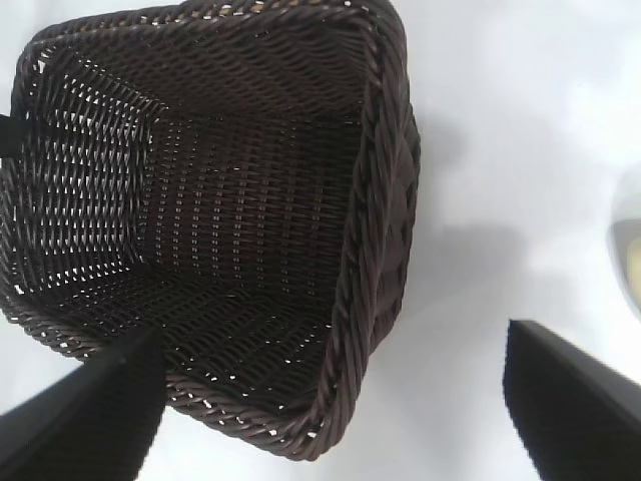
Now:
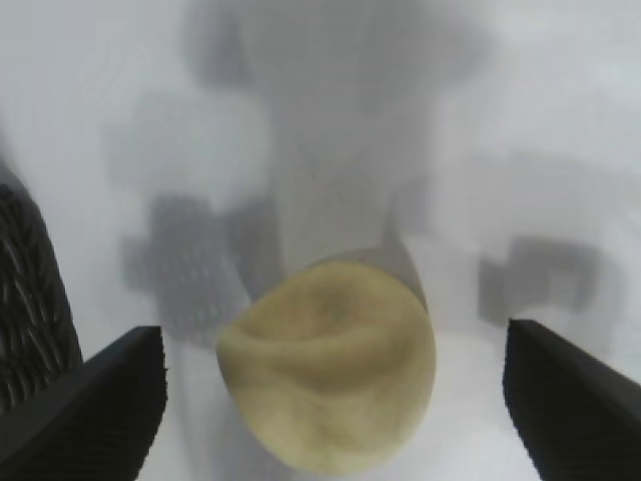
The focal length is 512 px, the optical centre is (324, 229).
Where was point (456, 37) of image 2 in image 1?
out of view
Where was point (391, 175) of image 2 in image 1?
out of view
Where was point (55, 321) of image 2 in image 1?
[410, 221]
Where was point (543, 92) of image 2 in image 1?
out of view
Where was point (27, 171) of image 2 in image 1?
[421, 110]
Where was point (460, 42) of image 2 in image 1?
out of view
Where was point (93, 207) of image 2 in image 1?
[475, 147]
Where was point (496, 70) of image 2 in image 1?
out of view
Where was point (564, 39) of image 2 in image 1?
out of view
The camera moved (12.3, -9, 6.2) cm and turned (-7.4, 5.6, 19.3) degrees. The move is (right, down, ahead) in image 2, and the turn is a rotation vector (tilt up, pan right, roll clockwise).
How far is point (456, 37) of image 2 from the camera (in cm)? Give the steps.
Match in image 1: out of view, so can't triangulate
Depth by eye ≈ 14.1 cm
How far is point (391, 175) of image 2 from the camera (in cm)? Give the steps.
Match in image 1: out of view, so can't triangulate
Depth by eye ≈ 15.4 cm
